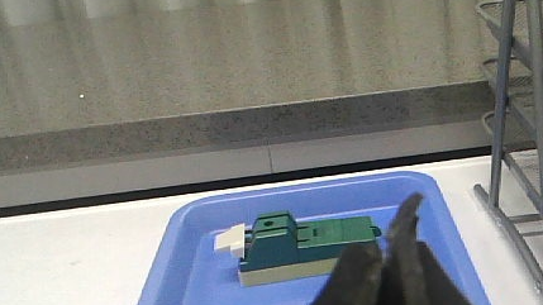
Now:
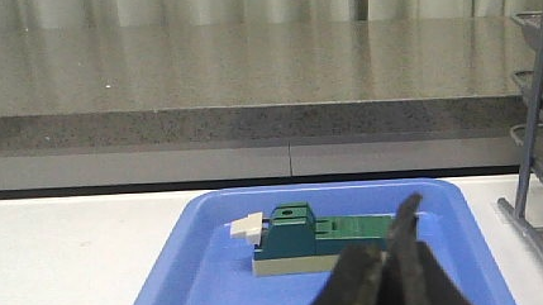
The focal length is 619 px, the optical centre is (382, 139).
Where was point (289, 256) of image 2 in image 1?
[273, 265]
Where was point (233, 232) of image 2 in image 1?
[218, 246]
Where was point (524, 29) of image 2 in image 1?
[488, 24]
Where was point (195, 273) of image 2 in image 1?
[184, 288]
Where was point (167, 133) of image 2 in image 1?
[145, 142]
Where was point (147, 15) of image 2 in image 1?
[115, 4]
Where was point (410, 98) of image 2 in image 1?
[383, 89]
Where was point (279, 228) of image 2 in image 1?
[261, 240]
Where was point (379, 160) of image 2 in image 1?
[357, 151]
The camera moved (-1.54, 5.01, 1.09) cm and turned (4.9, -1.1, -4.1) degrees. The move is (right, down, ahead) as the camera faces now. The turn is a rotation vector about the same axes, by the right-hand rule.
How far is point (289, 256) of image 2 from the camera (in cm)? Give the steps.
Same point in image 1: (273, 265)
Lens distortion: small
With the camera's turn undone = (273, 265) rotated by (-4.9, 1.1, 4.1) degrees = (272, 313)
Parallax in y = 313 − 256 = 57 px
Pixels from centre = 313 − 139 = 174 px
Depth = (focal length × move down − pixels from centre × move ahead) ÷ parallax = (619 × 5.01 − 174 × 1.09) ÷ 57 = (3101.19 − 189.66) ÷ 57 = 2911.53 ÷ 57 = 51.1 cm
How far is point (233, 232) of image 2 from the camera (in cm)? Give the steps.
Same point in image 1: (218, 246)
Lens distortion: small
With the camera's turn undone = (218, 246) rotated by (-4.9, 1.1, 4.1) degrees = (219, 289)
Parallax in y = 289 − 232 = 57 px
Pixels from centre = 289 − 139 = 150 px
Depth = (focal length × move down − pixels from centre × move ahead) ÷ parallax = (619 × 5.01 − 150 × 1.09) ÷ 57 = (3101.19 − 163.5) ÷ 57 = 2937.69 ÷ 57 = 51.5 cm
